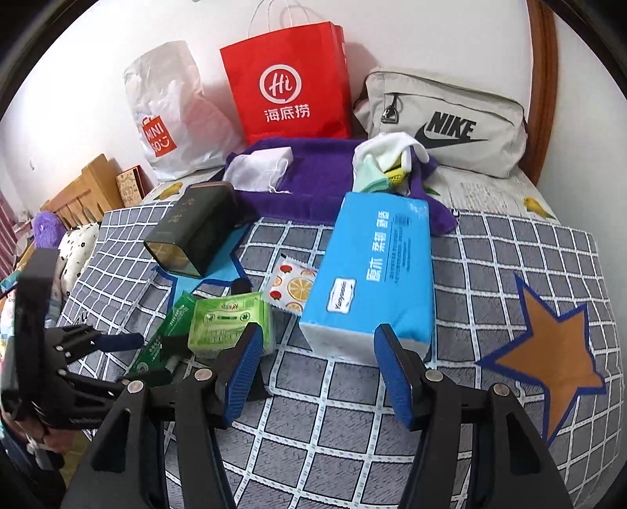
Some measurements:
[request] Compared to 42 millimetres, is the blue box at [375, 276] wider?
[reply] yes
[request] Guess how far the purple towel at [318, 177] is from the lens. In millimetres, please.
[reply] 372 millimetres
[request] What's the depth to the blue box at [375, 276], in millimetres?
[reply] 164 millimetres
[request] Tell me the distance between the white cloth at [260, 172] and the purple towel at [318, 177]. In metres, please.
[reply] 0.100 metres
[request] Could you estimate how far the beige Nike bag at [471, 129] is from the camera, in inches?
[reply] 12.2 inches
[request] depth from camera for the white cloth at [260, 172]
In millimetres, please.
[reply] 376 millimetres
